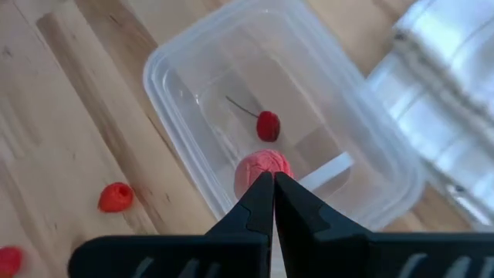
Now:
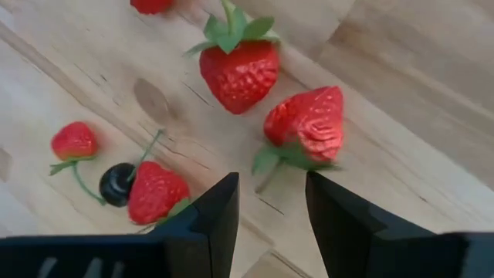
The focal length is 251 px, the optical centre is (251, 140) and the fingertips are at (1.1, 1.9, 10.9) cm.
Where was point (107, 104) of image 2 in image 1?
[48, 244]
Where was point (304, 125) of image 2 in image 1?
out of view
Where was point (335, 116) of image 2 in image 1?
out of view
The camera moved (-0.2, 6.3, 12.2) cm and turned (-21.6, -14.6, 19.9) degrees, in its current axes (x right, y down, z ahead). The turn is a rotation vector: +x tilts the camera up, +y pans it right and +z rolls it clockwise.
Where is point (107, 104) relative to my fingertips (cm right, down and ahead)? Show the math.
Match in image 1: (48, 244)
Lens distortion: small
Without the rotation = (48, 244) rotated by (21.6, 14.6, -19.9) degrees = (172, 177)
Parallax in y = 177 − 104 = 73 px
Pixels from centre = 177 − 140 = 37 px
Depth = (focal length × move down − pixels from centre × move ahead) / parallax = (251 × 6.3 − 37 × 12.2) / 73 = (1581.3 − 451.4) / 73 = 1129.9 / 73 = 15.5 cm
Right of the camera = (x − centre x) × depth / focal length = (107 − 251) × 15.5 / 251 = -8.9 cm
Down from the camera = (y − centre y) × depth / focal length = (104 − 140) × 15.5 / 251 = -2.2 cm
From the fingertips = (right, down, depth) − fingertips = (-8.9, -2.2, 15.5) − (1.1, 1.9, 10.9) = (-10.0, -4.1, 4.6) cm
Between the fingers? no
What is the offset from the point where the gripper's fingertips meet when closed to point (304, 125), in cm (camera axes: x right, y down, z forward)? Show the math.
Match in image 1: out of view, so can't triangulate
Depth by eye ≈ 9.0 cm
Right of the camera = (x − centre x) × depth / focal length = (304 − 251) × 9.0 / 251 = 1.9 cm
Down from the camera = (y − centre y) × depth / focal length = (125 − 140) × 9.0 / 251 = -0.5 cm
From the fingertips = (right, down, depth) − fingertips = (1.9, -0.5, 9.0) − (1.1, 1.9, 10.9) = (0.8, -2.4, -1.9) cm
Between the fingers? no
